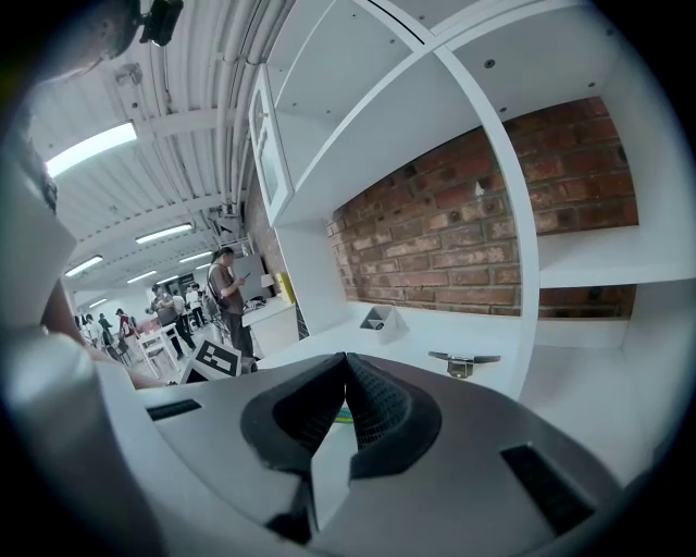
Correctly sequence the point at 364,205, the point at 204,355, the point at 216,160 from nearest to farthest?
1. the point at 204,355
2. the point at 364,205
3. the point at 216,160

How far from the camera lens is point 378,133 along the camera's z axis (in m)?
0.235

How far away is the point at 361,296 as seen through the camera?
838 millimetres

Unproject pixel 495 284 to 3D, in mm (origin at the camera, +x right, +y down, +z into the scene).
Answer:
(401, 27, 357)

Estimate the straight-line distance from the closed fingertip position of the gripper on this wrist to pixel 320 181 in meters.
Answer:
0.399

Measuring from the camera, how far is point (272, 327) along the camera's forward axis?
140.2cm

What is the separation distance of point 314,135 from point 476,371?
0.797 m

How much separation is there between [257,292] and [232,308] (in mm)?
834

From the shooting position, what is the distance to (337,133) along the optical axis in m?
0.222

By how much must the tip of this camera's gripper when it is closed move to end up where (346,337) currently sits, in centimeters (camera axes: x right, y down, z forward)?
(0.2, 19.3, 50.8)

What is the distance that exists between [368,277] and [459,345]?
0.470m

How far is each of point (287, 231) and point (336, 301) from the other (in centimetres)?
39.8

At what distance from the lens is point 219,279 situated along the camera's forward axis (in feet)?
4.847

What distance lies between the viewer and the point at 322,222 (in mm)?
766

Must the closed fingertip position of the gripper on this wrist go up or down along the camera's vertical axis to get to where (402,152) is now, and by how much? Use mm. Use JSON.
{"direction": "up", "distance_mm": 335}

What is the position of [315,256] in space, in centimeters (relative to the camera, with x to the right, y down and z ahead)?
(-14.5, -8.5, 74.1)

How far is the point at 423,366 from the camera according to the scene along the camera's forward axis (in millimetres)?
358

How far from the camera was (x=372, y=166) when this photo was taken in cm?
36.7

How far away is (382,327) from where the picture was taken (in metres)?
0.481

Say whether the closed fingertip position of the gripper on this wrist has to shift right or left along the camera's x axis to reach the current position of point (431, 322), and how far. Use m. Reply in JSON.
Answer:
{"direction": "right", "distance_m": 0.260}

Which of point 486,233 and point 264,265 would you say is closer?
point 486,233

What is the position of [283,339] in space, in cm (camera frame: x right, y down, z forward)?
(-61.1, 62.2, 144.5)

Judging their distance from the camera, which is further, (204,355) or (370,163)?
(370,163)

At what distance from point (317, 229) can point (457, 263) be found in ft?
1.949

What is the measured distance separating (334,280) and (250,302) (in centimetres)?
159.4

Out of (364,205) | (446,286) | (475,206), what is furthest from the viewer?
(364,205)
